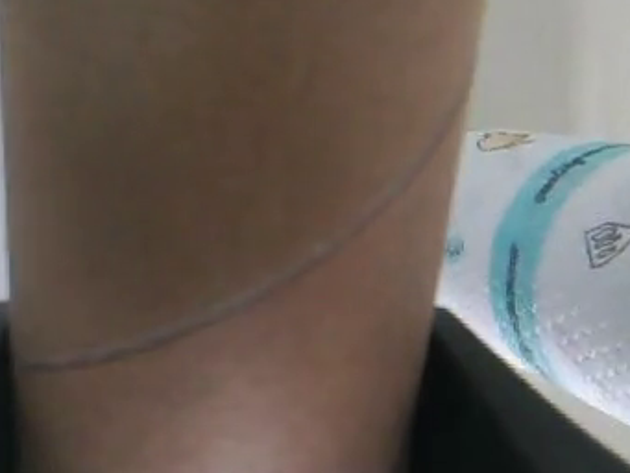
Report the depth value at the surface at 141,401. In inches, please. 3.4
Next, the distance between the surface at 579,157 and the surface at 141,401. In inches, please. 8.8
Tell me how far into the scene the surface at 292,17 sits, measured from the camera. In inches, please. 2.7
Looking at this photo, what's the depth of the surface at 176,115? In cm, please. 7.1
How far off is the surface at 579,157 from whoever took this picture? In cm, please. 28.3
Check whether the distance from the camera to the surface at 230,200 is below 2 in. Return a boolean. false
